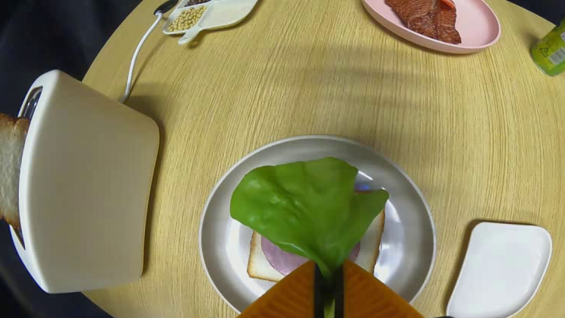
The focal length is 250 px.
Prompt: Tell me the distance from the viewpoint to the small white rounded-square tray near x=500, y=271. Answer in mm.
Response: 159 mm

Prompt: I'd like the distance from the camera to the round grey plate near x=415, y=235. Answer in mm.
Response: 182 mm

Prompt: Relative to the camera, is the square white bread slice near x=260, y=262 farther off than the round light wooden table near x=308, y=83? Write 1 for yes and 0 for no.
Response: 0

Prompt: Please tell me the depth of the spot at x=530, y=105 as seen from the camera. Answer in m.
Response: 0.192 m

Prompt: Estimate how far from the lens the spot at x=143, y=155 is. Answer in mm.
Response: 234 mm

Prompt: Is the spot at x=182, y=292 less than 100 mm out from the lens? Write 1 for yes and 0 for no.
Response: 0

